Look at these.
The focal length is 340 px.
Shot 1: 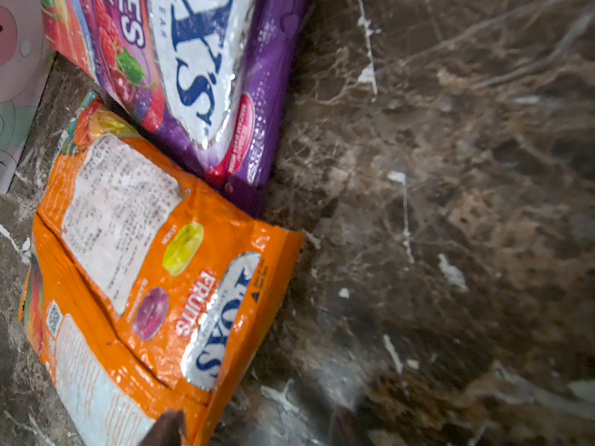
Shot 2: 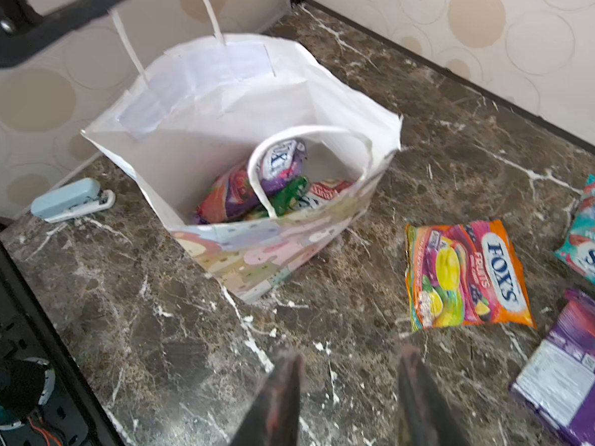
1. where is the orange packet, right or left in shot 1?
left
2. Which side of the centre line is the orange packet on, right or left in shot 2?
right
